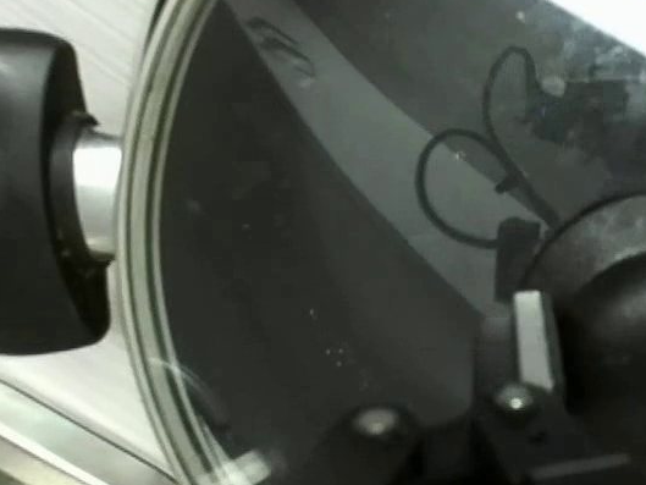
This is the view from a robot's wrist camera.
Does the camera see pixel x=541, y=408 from a shorter distance than pixel x=252, y=403? Answer: yes
How far is pixel x=282, y=468 beyond pixel x=379, y=32 as seen from the camera? Answer: It's 4cm farther away.
Estimate the distance from the camera to pixel x=185, y=117. Answer: Roughly 21cm.
